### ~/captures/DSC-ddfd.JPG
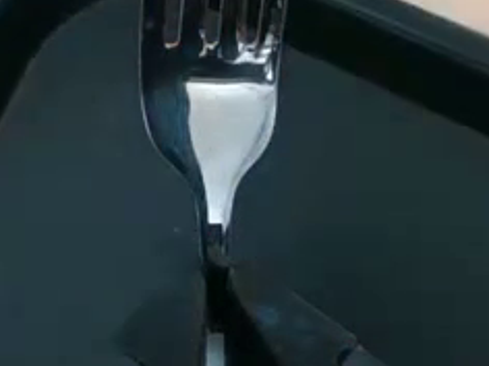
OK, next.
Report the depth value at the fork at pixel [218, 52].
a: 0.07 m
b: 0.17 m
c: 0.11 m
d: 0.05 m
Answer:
c
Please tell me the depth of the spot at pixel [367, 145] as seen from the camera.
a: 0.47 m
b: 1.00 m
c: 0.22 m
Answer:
c
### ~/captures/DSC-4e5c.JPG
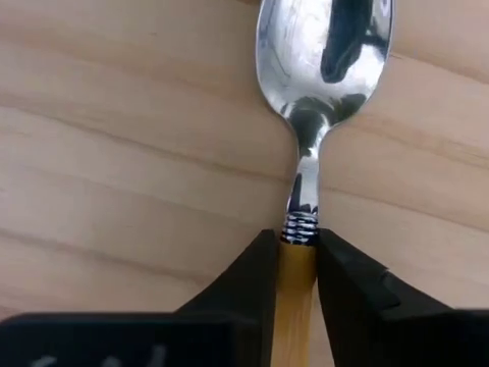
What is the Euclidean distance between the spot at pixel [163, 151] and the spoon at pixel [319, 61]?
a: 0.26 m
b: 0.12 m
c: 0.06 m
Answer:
c
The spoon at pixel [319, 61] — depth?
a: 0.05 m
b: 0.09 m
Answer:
b
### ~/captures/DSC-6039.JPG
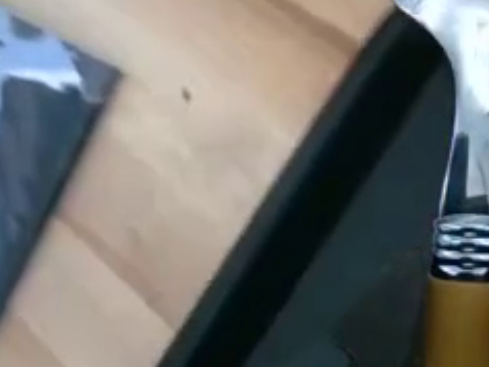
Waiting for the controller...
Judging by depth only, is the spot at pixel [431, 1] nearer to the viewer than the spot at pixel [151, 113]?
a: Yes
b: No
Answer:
a
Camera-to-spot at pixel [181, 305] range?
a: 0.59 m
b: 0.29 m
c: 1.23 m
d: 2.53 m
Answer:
b
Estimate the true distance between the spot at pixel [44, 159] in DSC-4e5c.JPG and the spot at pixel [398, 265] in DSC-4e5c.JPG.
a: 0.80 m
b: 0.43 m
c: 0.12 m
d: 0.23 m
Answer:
c
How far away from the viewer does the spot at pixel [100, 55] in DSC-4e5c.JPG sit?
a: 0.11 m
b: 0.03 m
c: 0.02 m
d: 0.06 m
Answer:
a
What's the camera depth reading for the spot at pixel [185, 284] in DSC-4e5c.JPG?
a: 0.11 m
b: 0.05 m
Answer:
a
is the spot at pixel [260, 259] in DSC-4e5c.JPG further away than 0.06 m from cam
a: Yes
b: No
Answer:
a
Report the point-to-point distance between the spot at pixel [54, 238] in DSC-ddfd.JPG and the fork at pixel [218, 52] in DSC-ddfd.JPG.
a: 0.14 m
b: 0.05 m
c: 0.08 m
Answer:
a
